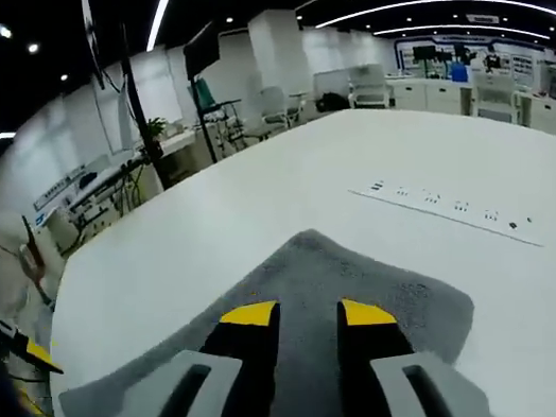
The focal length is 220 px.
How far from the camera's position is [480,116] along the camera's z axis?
1384 mm

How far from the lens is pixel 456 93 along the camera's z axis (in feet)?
4.830

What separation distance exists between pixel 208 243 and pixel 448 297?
0.287 meters

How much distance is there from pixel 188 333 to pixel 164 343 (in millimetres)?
30

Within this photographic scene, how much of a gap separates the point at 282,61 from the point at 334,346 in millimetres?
4366

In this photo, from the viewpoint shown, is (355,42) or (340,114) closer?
(340,114)

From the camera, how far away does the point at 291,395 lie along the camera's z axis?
112mm

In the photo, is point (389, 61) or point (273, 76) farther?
point (389, 61)

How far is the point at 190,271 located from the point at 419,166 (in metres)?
0.382

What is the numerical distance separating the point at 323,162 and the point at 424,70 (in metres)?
5.619

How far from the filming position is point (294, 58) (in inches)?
141.76

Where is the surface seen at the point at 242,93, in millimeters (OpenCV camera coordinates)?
(-816, -2454, 4377)

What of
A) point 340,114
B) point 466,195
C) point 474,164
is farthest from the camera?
point 340,114

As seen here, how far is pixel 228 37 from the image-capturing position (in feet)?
12.686

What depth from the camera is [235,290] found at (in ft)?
0.705

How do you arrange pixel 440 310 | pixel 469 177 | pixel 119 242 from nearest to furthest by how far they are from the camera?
pixel 440 310 → pixel 469 177 → pixel 119 242

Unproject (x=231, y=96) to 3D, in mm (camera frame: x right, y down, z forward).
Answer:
(-1024, -2359, 4281)

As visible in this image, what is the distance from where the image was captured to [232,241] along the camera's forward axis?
0.949 ft

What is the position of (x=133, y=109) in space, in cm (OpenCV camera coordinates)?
(-53.3, -34.4, 63.0)

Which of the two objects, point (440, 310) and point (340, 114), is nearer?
point (440, 310)

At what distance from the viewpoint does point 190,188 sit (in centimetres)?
53.2

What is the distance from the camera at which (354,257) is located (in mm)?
207

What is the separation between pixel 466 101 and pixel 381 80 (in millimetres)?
1015
